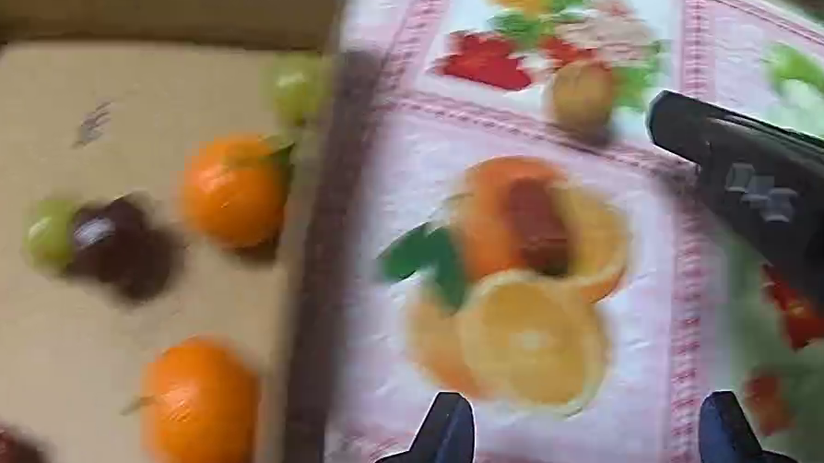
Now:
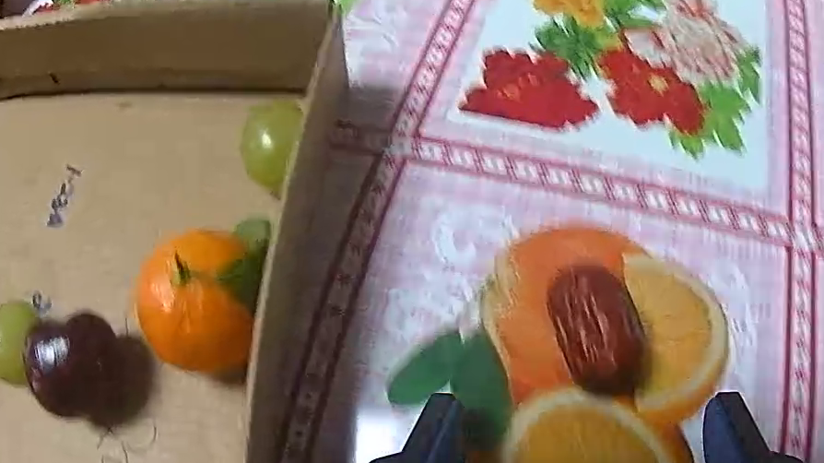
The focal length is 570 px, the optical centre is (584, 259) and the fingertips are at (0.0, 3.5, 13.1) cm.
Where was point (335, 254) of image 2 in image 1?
[331, 171]
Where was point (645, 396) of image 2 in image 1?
[571, 279]
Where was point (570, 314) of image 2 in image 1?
[516, 218]
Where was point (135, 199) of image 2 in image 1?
[161, 127]
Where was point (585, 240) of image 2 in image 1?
[527, 168]
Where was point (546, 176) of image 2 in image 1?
[497, 123]
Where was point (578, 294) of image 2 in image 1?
[523, 198]
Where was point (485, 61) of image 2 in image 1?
[448, 39]
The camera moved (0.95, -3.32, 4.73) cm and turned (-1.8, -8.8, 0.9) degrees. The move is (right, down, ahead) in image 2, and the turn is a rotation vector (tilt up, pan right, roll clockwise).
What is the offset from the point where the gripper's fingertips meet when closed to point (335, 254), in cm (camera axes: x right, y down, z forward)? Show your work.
In image 1: (331, 171)
Lens distortion: too large to triangulate
Depth by eye ≈ 14.2 cm
Right of the camera ≈ -6.6 cm
Down from the camera ≈ -0.1 cm
Offset = (right, down, depth) − fingertips = (-6.6, -0.1, 14.2) − (0.0, 3.5, 13.1) = (-6.6, -3.6, 1.1) cm
Between the fingers? no
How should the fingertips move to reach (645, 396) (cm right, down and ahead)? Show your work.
In image 1: (571, 279)
Lens distortion: small
Without the rotation = (571, 279) rotated by (1.8, 8.8, -0.9) degrees = (659, 261)
Disparity in y = 261 − 396 = -135 px
Pixels from centre = 261 − 259 = 2 px
Depth = (focal length × move down − pixels from centre × move ahead) / disparity = (570 × (-3.32) − 2 × 4.73) / (-135) = (-1892.4 − 9.46) / (-135) = -1901.86 / (-135) = 14.1 cm
Right of the camera = (x − centre x) × depth / focal length = (645 − 584) × 14.1 / 570 = 1.5 cm
Down from the camera = (y − centre y) × depth / focal length = (396 − 259) × 14.1 / 570 = 3.4 cm
Offset = (right, down, depth) − fingertips = (1.5, 3.4, 14.1) − (0.0, 3.5, 13.1) = (1.5, -0.1, 1.0) cm
Between the fingers? maybe
